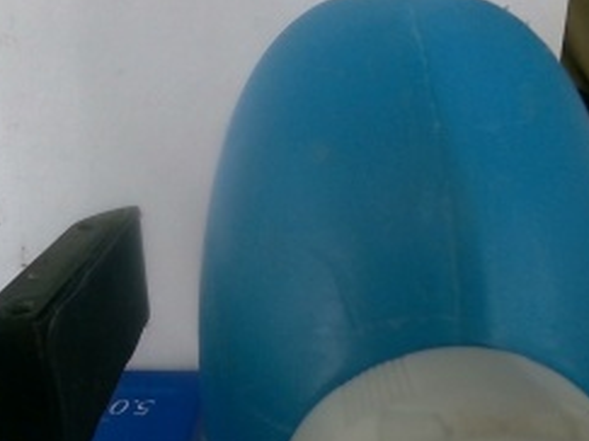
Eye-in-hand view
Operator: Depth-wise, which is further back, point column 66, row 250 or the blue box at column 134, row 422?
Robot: The blue box at column 134, row 422
